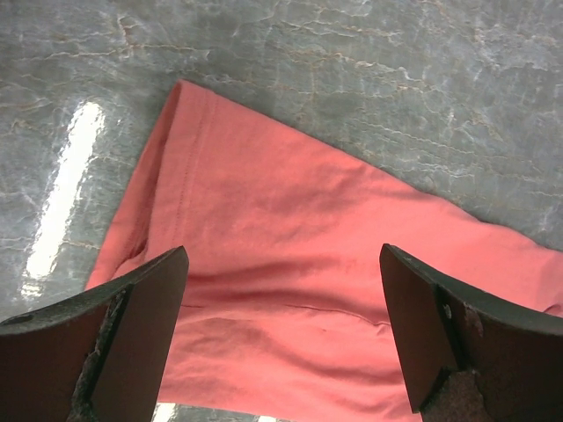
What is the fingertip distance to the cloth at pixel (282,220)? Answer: 9.5 centimeters
